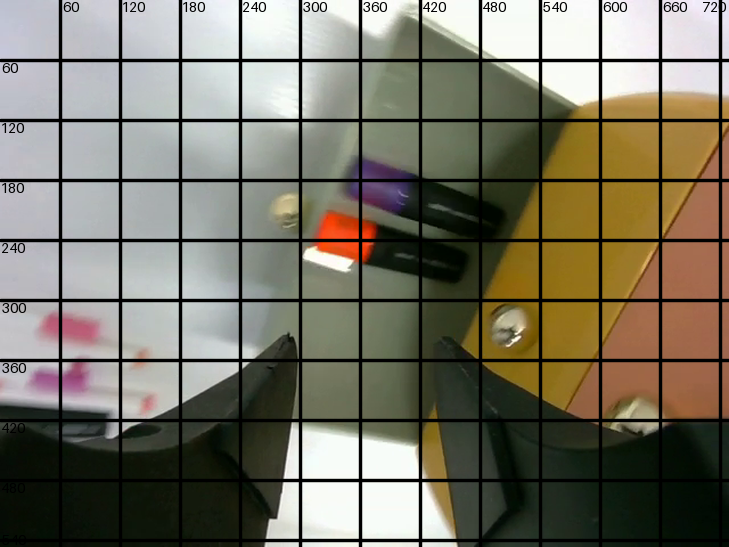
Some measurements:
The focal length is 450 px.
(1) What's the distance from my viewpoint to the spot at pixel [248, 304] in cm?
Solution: 31.5 cm.
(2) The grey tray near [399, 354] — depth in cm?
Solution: 31.8 cm.
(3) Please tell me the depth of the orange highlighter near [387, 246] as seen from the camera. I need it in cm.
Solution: 28.8 cm.
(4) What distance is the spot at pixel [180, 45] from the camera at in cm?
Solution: 25.0 cm.
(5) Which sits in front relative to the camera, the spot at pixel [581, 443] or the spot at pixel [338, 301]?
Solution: The spot at pixel [581, 443].
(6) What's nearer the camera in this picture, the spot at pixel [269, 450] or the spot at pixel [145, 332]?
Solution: The spot at pixel [269, 450].
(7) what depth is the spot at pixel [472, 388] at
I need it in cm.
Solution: 9.6 cm.
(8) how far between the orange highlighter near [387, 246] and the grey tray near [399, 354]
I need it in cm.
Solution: 8.1 cm.
